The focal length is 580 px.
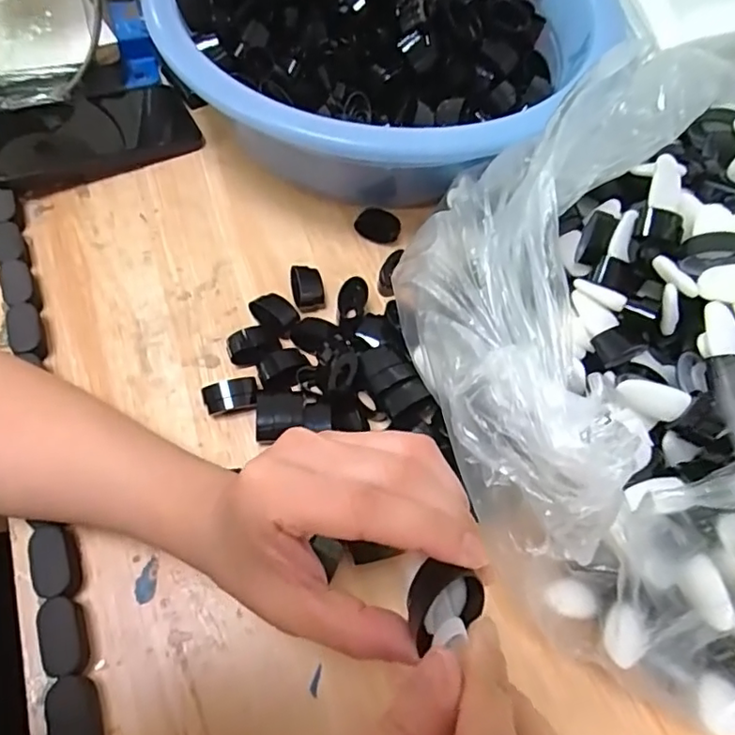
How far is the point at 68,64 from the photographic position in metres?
0.452

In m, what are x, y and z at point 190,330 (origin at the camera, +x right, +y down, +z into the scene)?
(-0.122, -0.025, 0.391)

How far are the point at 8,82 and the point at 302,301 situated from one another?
11.95 inches

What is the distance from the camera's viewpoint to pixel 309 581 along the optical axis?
21.3cm

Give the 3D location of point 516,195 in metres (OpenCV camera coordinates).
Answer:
(0.076, -0.088, 0.297)

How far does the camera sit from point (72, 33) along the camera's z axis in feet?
1.534

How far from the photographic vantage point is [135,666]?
0.295 metres

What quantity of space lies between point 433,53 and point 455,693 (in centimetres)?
43.4

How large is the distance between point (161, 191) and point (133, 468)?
282 mm

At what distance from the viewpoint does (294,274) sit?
41.0 cm

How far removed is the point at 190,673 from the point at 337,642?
135 mm

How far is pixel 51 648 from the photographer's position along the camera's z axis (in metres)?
0.281

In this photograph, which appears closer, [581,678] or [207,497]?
[207,497]

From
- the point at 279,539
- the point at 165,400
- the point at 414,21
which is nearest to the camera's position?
the point at 279,539

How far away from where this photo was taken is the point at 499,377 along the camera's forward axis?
0.236m

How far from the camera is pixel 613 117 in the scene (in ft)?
1.092

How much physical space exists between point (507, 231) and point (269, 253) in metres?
0.208

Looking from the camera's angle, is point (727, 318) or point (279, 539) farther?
point (727, 318)

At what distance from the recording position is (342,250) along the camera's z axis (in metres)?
0.438

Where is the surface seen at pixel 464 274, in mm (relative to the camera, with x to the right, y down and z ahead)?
(47, -46, 284)

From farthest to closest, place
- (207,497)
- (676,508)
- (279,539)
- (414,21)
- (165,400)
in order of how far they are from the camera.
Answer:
1. (414,21)
2. (165,400)
3. (676,508)
4. (207,497)
5. (279,539)

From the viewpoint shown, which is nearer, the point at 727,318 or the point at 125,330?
the point at 727,318

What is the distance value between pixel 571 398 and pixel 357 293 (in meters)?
0.189
